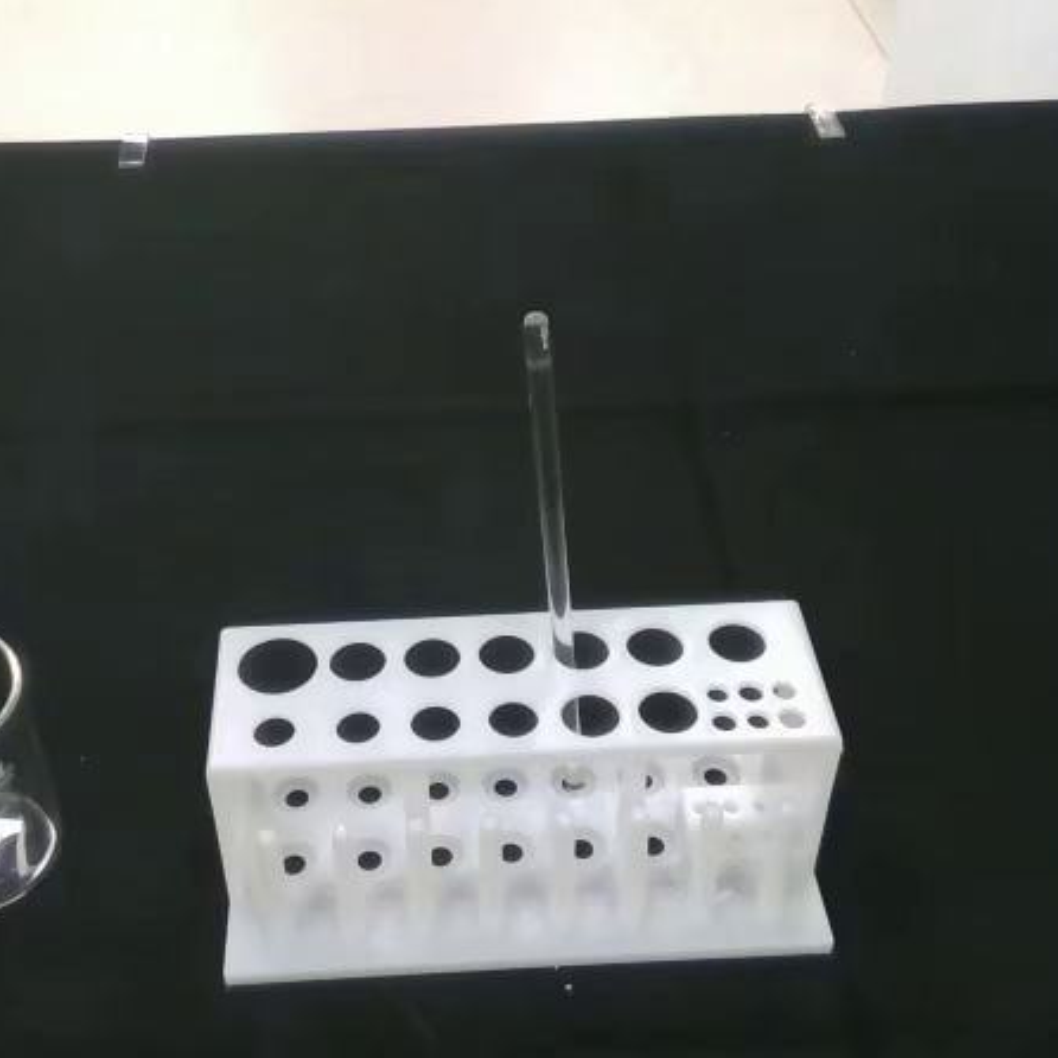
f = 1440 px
the white test tube rack @ (525, 795) width, estimated:
131 millimeters.
true length of the white test tube rack @ (525, 795):
228 millimeters.
lens-to-white test tube rack @ (525, 795) distance:
550 millimeters.
